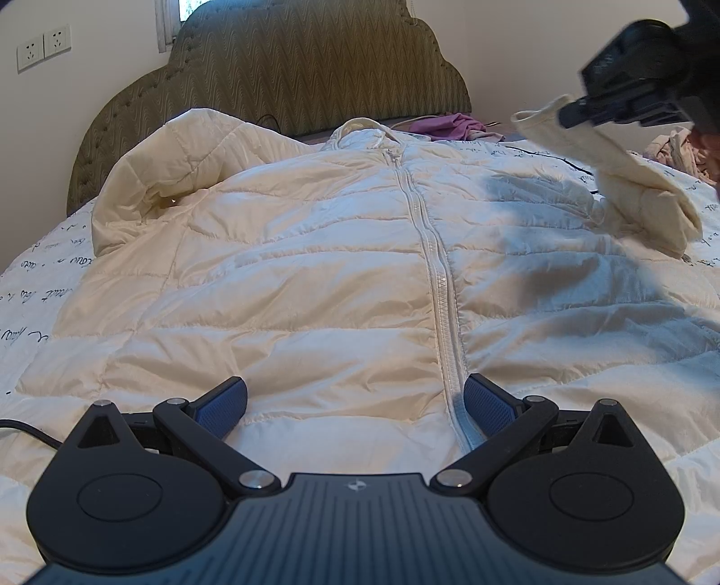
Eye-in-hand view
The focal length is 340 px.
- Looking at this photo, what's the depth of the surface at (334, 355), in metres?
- Around 0.151 metres
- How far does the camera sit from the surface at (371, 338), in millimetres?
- Around 160 millimetres
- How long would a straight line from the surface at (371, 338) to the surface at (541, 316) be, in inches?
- Around 3.8 inches
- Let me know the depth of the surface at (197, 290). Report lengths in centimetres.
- Around 19.8 centimetres
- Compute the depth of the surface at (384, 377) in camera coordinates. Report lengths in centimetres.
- Around 14.6 centimetres
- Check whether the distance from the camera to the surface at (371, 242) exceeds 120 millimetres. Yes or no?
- Yes
